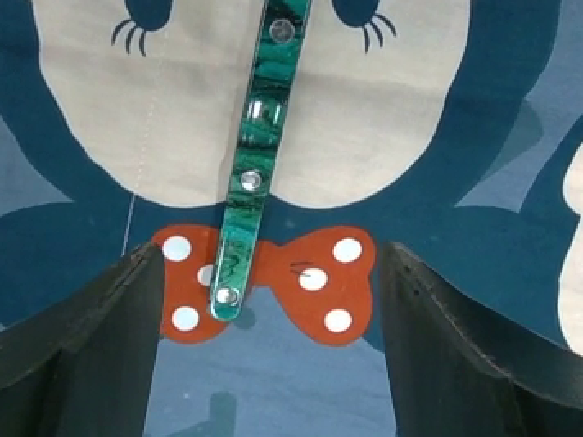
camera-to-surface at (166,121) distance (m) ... 0.187
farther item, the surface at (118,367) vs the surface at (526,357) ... surface at (118,367)
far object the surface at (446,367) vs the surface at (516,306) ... surface at (516,306)
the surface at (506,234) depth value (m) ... 0.209
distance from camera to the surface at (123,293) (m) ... 0.112
